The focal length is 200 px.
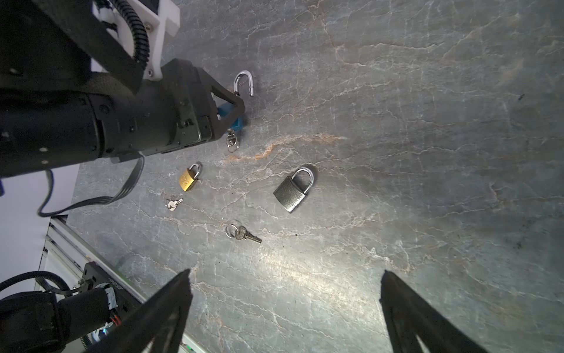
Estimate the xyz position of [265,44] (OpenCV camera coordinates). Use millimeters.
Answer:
(-28, -166, 280)

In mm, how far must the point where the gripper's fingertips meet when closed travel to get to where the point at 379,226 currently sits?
143

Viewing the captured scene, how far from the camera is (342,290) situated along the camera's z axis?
208 millimetres

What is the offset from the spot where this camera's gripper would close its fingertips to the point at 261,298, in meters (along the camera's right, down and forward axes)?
(-0.028, 0.098, 0.150)

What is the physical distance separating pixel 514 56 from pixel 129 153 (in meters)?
0.332

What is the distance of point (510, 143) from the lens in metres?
0.166

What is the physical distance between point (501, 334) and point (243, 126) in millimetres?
319

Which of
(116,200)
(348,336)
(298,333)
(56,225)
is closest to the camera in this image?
(348,336)

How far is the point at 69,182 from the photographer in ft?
1.604

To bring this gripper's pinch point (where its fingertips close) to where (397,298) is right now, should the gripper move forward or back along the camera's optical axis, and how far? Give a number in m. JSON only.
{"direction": "back", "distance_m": 0.018}

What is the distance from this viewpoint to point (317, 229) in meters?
0.224

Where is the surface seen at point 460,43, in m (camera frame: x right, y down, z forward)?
(0.166, -0.112, 0.187)

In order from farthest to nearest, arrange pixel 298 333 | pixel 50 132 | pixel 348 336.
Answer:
pixel 298 333 → pixel 348 336 → pixel 50 132

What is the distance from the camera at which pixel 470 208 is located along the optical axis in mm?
172

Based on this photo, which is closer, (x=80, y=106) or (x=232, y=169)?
(x=80, y=106)

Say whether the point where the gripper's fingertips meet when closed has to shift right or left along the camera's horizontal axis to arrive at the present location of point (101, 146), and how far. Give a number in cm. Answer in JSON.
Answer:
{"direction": "left", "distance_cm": 12.6}

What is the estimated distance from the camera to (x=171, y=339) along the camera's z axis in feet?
0.281

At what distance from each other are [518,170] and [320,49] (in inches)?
8.63

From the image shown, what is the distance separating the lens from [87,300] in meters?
0.319

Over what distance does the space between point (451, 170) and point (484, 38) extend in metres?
0.117

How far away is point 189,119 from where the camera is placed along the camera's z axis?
17.3 cm

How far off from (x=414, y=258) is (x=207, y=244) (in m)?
0.257

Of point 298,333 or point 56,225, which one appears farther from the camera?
point 56,225

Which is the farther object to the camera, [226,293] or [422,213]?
[226,293]

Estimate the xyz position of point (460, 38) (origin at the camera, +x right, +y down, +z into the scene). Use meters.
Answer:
(0.167, -0.117, 0.187)

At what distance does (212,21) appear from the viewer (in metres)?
0.330

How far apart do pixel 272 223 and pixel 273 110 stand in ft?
0.451
